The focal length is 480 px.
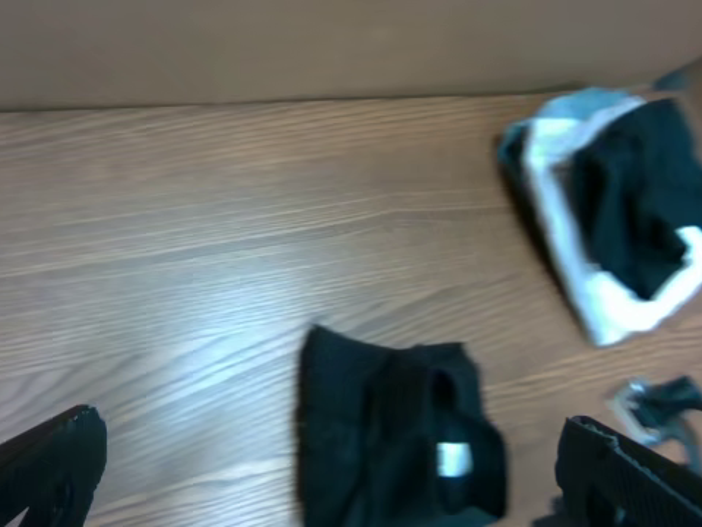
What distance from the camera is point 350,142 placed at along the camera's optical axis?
22.77 inches

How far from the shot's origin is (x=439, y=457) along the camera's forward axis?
0.430 meters

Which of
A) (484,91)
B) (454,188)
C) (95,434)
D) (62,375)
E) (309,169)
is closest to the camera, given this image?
(95,434)

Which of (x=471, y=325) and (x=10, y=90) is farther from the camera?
(x=471, y=325)

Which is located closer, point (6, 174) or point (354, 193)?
point (6, 174)

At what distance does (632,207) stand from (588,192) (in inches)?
1.91

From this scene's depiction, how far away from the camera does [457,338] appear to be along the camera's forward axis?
555 millimetres

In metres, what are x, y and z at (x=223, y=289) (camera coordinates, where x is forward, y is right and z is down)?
(0.474, -0.129, 0.026)

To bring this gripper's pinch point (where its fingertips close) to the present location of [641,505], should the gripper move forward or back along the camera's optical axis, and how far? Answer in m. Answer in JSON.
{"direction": "back", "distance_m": 0.023}

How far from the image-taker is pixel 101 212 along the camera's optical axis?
453mm

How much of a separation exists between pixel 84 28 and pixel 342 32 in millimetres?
226

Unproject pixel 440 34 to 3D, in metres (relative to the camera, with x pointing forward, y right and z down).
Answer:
(0.506, 0.095, -0.243)

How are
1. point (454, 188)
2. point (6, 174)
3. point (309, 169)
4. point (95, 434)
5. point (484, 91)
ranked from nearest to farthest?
point (95, 434) → point (6, 174) → point (309, 169) → point (454, 188) → point (484, 91)

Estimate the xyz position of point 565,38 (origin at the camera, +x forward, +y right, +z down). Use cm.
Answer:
(58.5, 26.1, -27.4)

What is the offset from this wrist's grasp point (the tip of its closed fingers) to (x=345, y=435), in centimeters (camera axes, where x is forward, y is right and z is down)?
(35.8, -0.1, 13.0)

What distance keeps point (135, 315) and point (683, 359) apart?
0.714m

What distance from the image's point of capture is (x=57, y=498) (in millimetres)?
80

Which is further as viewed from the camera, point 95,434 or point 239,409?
point 239,409

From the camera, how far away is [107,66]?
421mm

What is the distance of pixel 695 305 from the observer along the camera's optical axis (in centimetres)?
71.4

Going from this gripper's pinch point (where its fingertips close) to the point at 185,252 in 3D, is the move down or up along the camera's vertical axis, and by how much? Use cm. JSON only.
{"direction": "up", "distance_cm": 4.5}

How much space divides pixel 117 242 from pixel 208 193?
0.103 m

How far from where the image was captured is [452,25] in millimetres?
496

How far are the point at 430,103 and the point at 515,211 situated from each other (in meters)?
0.184

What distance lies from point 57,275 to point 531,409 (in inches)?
20.72

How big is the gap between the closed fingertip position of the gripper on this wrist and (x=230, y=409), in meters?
0.381

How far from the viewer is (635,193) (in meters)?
0.538
